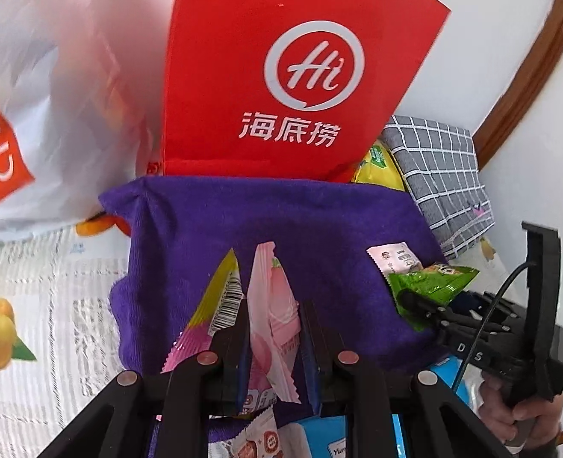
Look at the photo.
- How far off is the spot at pixel x=145, y=346 from whoever took this picture in mm?
- About 135 mm.
- Give me the depth of the spot at pixel x=477, y=161. (in mm)
- I'd say 487 mm.
- How far off is the spot at pixel x=457, y=306 from the spot at pixel x=128, y=163 in mm?
- It's about 350 mm.
- What is the depth value of the spot at pixel x=103, y=324 in mm?
- Maybe 155 mm.
